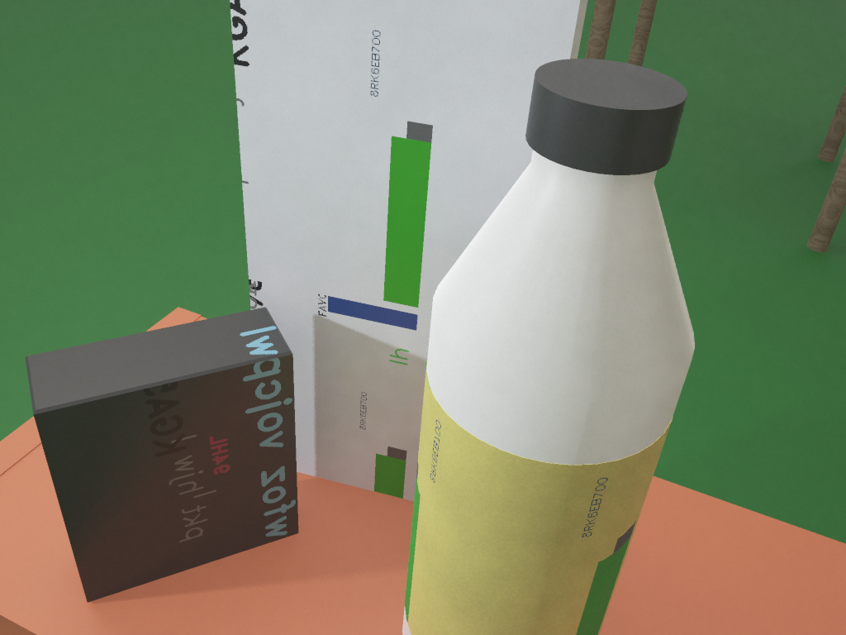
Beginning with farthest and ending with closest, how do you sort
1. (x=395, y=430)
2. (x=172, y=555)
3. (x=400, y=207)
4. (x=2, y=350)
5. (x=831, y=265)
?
(x=831, y=265) → (x=2, y=350) → (x=395, y=430) → (x=172, y=555) → (x=400, y=207)

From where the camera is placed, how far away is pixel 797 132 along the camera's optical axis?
1.562m

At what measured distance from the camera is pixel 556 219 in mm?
160

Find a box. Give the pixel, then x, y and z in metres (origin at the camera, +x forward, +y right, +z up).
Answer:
[169, 446], at (0.240, -0.077, -0.039)

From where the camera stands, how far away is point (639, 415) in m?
0.171

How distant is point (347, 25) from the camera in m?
0.211

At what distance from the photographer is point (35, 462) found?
311 millimetres

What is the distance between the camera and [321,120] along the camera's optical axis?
0.748 feet

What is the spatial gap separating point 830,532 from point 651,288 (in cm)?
67.4

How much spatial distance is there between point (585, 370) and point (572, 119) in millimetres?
50

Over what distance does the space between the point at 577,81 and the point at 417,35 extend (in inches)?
2.63

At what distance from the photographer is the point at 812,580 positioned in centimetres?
29.0

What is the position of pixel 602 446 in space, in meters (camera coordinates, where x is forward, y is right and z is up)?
(0.172, 0.039, -0.028)

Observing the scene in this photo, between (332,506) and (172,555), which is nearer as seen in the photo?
(172,555)

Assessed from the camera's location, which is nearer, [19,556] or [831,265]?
[19,556]

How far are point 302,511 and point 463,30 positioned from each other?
185 mm

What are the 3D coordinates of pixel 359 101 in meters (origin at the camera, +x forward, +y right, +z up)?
(0.222, -0.018, 0.061)

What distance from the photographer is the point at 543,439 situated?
0.561 feet
